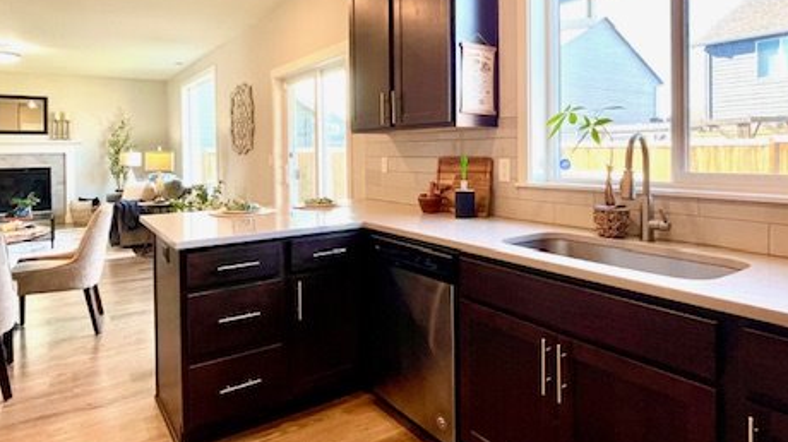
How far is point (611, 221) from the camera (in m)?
2.070
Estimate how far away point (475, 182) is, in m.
2.862
